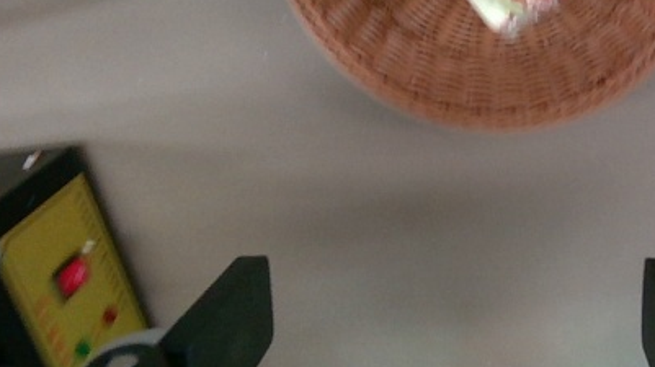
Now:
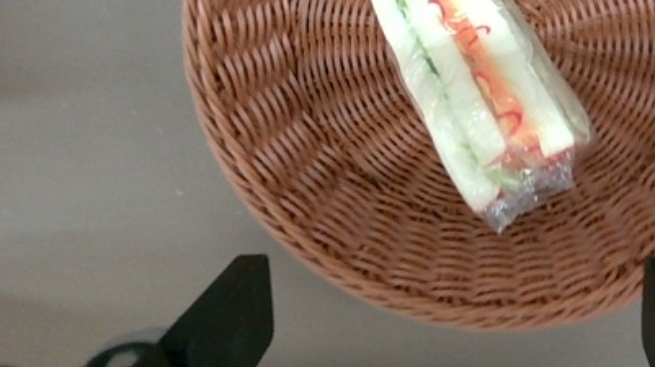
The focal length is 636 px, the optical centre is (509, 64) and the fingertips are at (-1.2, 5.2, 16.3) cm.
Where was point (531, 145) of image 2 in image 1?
out of view
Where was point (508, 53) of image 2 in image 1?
out of view
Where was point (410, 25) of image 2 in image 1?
out of view
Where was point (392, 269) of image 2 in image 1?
[435, 91]
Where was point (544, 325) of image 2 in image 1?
[546, 124]
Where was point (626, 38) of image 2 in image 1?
out of view
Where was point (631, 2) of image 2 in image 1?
out of view
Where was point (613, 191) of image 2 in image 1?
[592, 25]
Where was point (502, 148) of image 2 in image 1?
out of view
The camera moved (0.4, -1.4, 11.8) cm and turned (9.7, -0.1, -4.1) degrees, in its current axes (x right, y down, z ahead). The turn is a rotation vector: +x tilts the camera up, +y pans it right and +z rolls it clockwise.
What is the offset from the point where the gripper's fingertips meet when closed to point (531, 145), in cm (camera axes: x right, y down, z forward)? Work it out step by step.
Match in image 1: out of view, so can't triangulate
Depth ≈ 22.9 cm
Right of the camera = (x − centre x) × depth / focal length = (531 − 509) × 22.9 / 636 = 0.8 cm
Down from the camera = (y − centre y) × depth / focal length = (145 − 64) × 22.9 / 636 = 2.9 cm
From the fingertips = (right, down, depth) − fingertips = (0.8, 2.9, 22.9) − (-1.2, 5.2, 16.3) = (2.0, -2.3, 6.6) cm
Would the fingertips close on that exact spot? no
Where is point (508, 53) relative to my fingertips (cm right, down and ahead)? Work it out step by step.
Match in image 1: out of view, so can't triangulate
Depth ≈ 24.7 cm
Right of the camera = (x − centre x) × depth / focal length = (508 − 509) × 24.7 / 636 = 0.0 cm
Down from the camera = (y − centre y) × depth / focal length = (53 − 64) × 24.7 / 636 = -0.4 cm
From the fingertips = (right, down, depth) − fingertips = (0.0, -0.4, 24.7) − (-1.2, 5.2, 16.3) = (1.2, -5.6, 8.4) cm
Would the fingertips close on that exact spot? no
